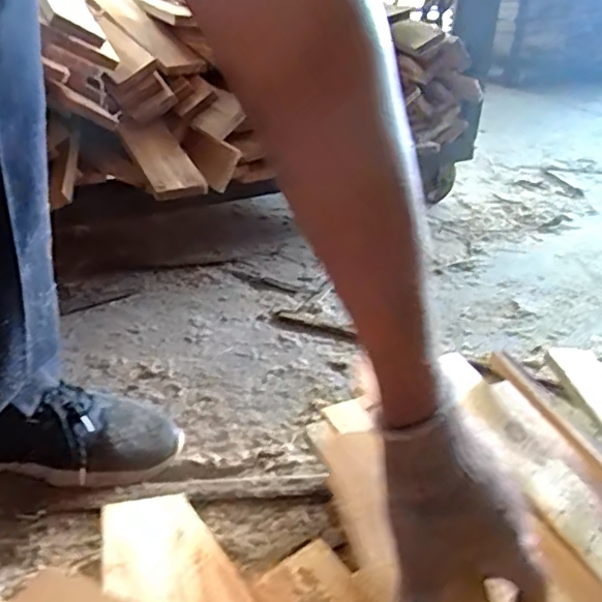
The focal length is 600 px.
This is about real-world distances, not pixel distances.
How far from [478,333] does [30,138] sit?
701mm

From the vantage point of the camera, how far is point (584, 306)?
3.329 ft

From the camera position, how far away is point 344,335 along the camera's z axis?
87.3 cm

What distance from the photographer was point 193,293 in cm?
95.1

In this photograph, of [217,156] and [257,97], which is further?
[217,156]

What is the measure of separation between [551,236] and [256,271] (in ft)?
2.280

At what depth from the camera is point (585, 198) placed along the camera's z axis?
1.576m

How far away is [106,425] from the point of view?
61.1cm

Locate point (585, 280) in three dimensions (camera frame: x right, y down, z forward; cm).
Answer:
(53.6, -3.8, 109.9)

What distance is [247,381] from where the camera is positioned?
76.7 centimetres

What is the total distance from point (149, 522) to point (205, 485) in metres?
0.125

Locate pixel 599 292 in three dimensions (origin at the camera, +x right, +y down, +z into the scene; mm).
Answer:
(541, -16, 1059)

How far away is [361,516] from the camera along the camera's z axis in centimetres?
48.2

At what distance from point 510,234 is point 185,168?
2.536 ft

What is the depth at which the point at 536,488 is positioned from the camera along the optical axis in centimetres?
56.6

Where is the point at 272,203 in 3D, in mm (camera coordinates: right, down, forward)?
(-58, -204, 1254)

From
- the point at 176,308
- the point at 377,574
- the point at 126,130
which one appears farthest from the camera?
the point at 176,308

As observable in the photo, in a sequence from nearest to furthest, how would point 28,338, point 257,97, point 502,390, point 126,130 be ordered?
point 257,97, point 28,338, point 502,390, point 126,130

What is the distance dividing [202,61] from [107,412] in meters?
0.512

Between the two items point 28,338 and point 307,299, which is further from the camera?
point 307,299

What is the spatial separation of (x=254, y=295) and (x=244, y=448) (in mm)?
343

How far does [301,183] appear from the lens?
319 mm
